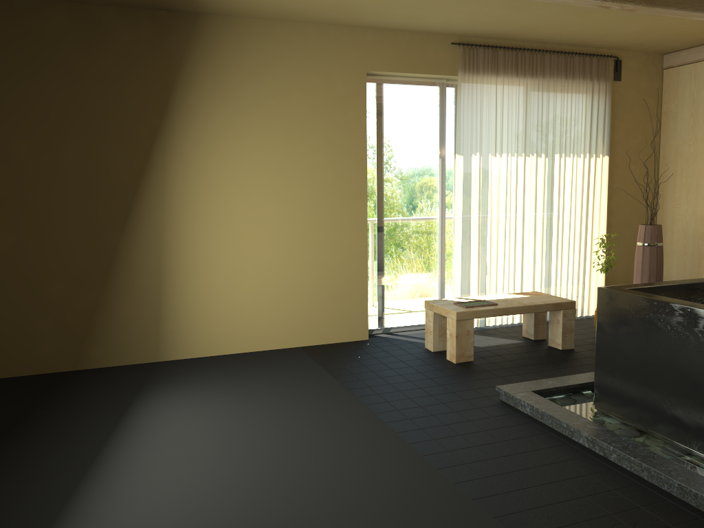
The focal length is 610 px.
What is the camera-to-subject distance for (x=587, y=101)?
591 centimetres

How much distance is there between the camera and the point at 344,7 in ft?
14.7

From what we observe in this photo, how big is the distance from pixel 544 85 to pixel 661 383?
3.45m

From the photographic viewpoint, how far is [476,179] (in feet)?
18.3

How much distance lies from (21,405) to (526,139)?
4.62 m

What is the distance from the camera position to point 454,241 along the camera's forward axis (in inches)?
219

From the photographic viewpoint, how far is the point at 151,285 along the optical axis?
4692 millimetres

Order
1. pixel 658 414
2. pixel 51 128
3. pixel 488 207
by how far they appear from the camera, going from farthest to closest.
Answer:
pixel 488 207, pixel 51 128, pixel 658 414

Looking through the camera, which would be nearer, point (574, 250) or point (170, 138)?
point (170, 138)

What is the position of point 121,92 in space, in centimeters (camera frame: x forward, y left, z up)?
(448, 170, 119)

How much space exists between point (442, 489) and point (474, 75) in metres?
3.88

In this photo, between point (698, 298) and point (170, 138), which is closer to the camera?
point (698, 298)

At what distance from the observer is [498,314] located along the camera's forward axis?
471cm

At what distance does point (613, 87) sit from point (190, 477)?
537cm

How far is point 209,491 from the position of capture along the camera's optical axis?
271 centimetres

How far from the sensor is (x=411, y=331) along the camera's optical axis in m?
5.69

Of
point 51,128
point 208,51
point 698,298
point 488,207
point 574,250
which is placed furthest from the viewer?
point 574,250

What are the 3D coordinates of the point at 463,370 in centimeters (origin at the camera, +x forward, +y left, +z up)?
(446, -82, -84)

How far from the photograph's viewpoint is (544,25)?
5078 millimetres

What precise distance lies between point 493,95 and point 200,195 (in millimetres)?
2776

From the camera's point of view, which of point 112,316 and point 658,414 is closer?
point 658,414

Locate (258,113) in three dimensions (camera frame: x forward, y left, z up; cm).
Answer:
(485, 74, 113)

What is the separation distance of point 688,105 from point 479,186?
234 centimetres
